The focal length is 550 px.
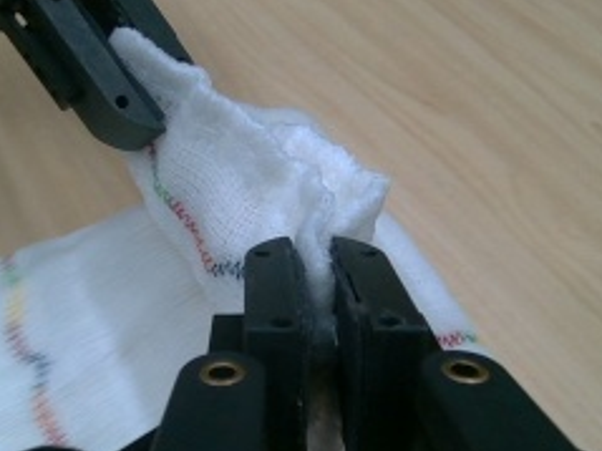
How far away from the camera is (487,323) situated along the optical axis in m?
0.199

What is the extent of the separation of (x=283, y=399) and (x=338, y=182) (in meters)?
0.048

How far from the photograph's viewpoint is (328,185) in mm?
105

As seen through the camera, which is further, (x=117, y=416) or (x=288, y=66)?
(x=288, y=66)

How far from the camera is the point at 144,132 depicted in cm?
11.9

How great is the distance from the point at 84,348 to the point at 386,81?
188 mm

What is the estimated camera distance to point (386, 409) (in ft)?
0.241

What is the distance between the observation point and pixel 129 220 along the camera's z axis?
0.208 metres

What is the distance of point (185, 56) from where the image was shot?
0.141m

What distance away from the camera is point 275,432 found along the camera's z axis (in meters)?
0.071

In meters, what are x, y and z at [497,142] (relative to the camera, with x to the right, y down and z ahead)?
(0.090, -0.038, 0.259)

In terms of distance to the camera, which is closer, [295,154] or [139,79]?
[295,154]

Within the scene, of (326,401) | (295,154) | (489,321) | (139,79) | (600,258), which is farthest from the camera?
(600,258)

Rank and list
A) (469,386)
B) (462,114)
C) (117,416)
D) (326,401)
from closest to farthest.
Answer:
1. (469,386)
2. (326,401)
3. (117,416)
4. (462,114)

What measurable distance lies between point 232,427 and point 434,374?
1.01 inches

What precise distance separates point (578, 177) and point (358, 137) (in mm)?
98

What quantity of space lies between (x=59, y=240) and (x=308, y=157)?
0.129 metres

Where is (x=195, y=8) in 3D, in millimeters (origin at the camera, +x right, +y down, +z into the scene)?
(-58, -117, 297)

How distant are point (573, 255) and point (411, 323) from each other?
6.91 inches

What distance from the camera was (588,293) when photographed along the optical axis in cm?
21.2

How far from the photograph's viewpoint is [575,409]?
0.184 meters

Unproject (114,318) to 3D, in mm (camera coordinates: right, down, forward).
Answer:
(-64, 32, 182)

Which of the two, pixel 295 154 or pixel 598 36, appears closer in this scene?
pixel 295 154
